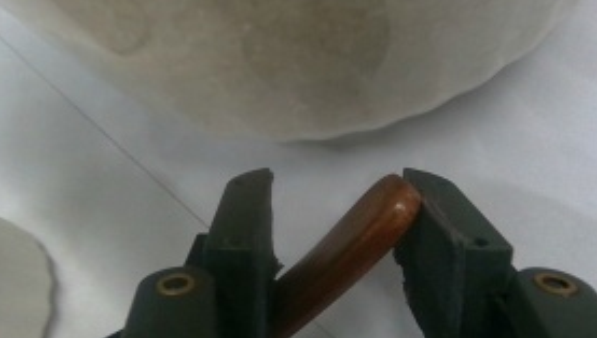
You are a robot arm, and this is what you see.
1. What distance is the spoon handle at x=345, y=255 from the camera at? Report lengths in metres. Digits only.
0.085
2. What distance is the spot at pixel x=147, y=110 from the camera at? Report lengths in metres. Digits only.
0.167
3. What distance is the container wall at x=292, y=22 from the camera at? Report lengths in metres. Digits only.
0.076
4. What distance is the spot at pixel x=80, y=317 from the camera at? Report lengths in metres. Digits only.
0.141
